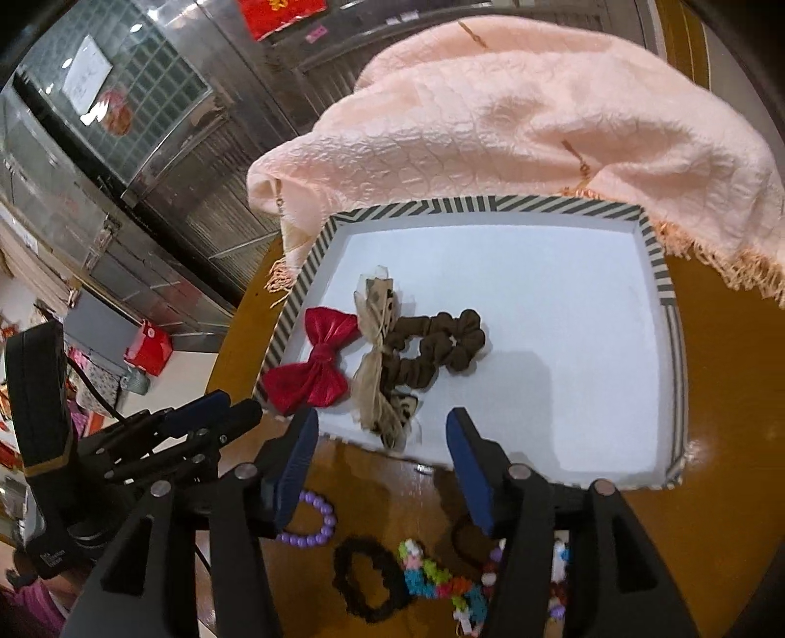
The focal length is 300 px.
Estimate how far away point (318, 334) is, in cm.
27.2
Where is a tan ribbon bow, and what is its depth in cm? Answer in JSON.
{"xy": [382, 415], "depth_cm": 19.5}
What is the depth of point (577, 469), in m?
0.152
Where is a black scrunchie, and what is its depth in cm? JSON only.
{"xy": [382, 559], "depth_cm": 17.1}
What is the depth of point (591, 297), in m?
0.196
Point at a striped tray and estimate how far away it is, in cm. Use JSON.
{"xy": [576, 382], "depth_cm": 17.7}
